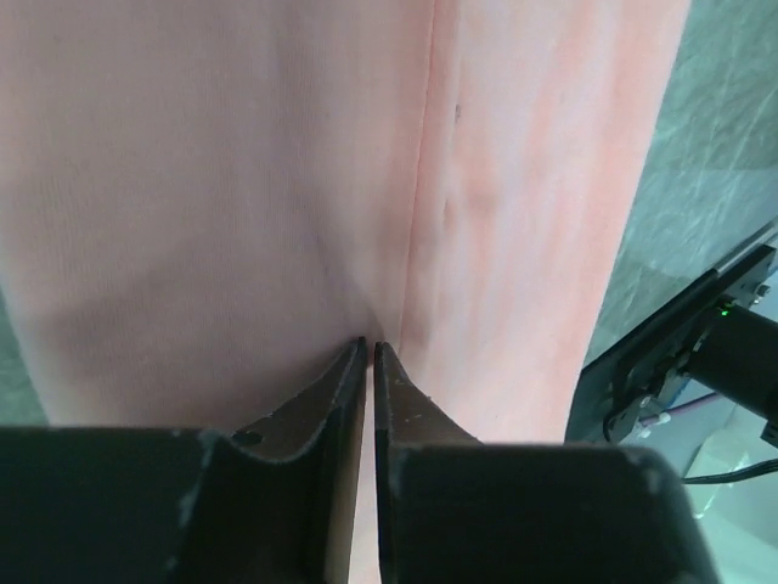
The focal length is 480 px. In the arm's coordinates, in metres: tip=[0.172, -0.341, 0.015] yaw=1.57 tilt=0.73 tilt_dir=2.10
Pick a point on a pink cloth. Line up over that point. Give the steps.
Pink cloth: pixel (247, 185)
Where the gripper would land: (367, 350)
Offset right in the image ~ -0.030 m
Offset up in the image ~ 0.059 m
Image right, in the arm's axes = (cos(yaw), sin(yaw)) = (cos(1.57), sin(1.57)) = (0.001, 1.000)
Image up, in the arm's axes = (-sin(yaw), cos(yaw)) = (-1.000, 0.001)
Move = offset right * image right + offset up * image up = -0.030 * (0.001, 1.000) + 0.059 * (-1.000, 0.001) = (-0.059, -0.030) m
Target = tip + move = (0.172, -0.341) + (-0.059, -0.030) = (0.113, -0.371) m
Distance to move = sqrt((-0.059)**2 + (-0.030)**2) = 0.066 m
Lined up already (within 0.02 m)? 0.066 >= 0.02, so no
